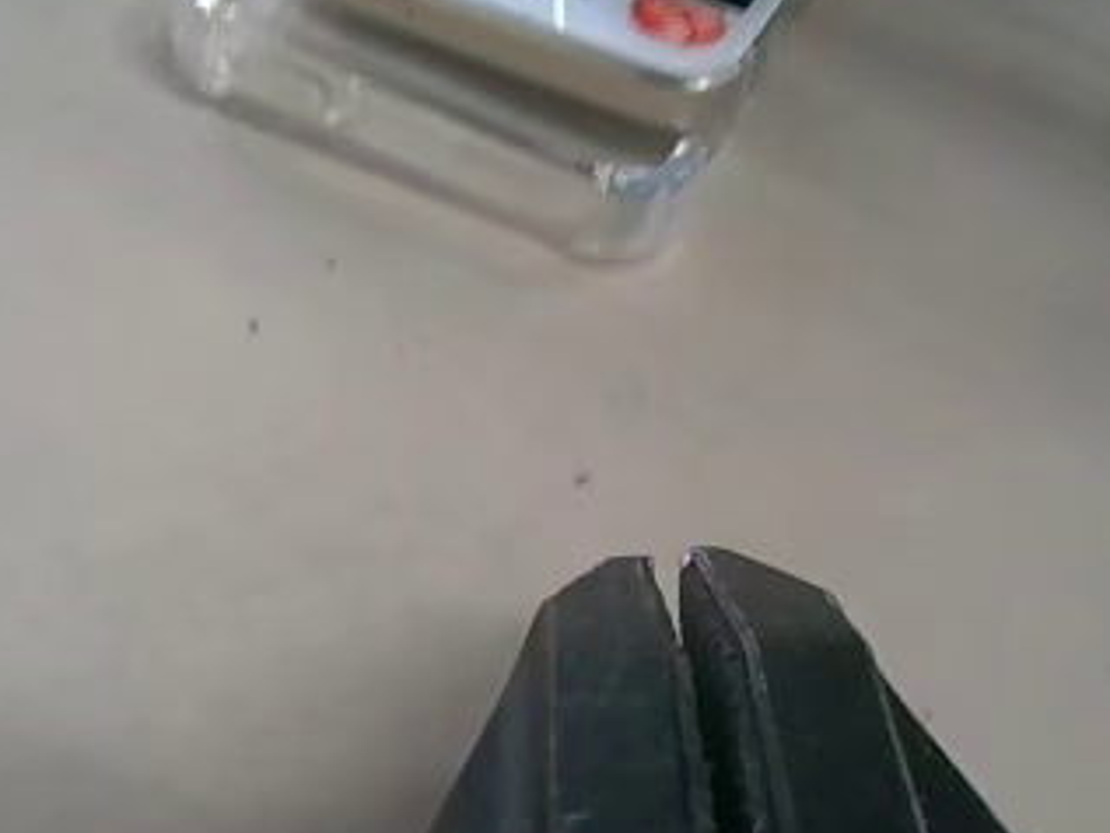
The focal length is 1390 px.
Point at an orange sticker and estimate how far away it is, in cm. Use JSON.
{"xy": [670, 15], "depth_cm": 15.5}
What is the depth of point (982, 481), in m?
0.14
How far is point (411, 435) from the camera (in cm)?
12.4
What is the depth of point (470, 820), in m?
0.07
